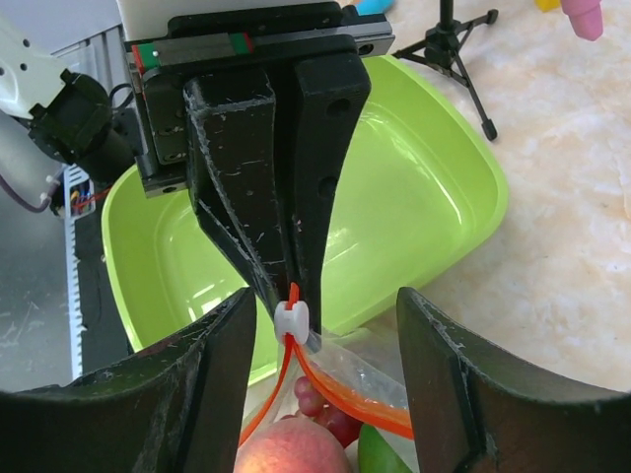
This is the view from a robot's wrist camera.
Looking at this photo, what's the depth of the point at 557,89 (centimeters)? 47.2 cm or so.
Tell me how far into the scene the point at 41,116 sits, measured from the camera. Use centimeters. The camera is 43.6 cm from the point at 41,116.
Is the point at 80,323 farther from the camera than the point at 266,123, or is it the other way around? The farther one is the point at 80,323.
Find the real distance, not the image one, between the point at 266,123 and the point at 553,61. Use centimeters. About 50.8 cm, straight-line.
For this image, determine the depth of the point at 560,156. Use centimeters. It's 43.5 cm away.
